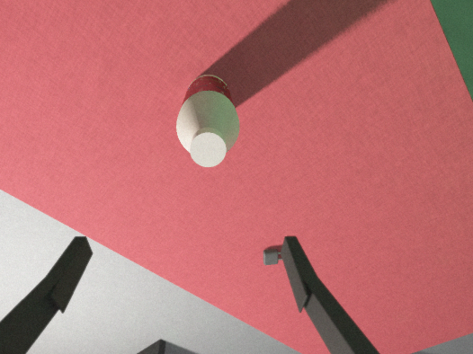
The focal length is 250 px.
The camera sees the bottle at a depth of 8.6 inches.
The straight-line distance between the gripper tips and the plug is 17.1 inches.
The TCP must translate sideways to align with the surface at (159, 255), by 3.7 inches to the left.
